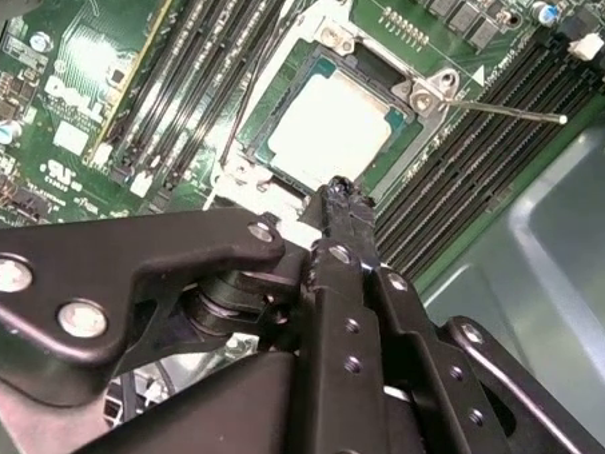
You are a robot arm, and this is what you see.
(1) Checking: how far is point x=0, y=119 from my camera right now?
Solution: 23.5 cm
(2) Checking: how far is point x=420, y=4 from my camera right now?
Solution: 20.9 cm
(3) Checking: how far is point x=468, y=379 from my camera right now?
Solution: 9.4 cm
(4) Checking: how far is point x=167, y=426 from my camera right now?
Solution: 6.4 cm
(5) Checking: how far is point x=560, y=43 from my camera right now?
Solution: 20.1 cm
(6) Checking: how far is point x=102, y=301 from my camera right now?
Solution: 7.2 cm
